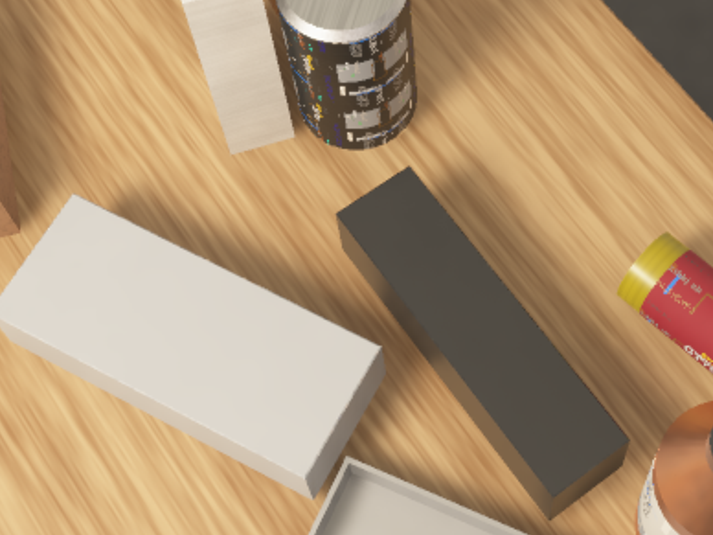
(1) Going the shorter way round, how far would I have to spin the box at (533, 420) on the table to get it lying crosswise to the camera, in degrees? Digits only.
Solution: 56
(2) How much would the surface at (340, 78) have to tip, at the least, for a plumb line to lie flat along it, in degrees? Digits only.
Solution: 0
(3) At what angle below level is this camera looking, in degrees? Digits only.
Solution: 67
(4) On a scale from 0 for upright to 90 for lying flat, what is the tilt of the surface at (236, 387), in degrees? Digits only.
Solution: 90
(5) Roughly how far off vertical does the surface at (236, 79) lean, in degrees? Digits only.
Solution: 0
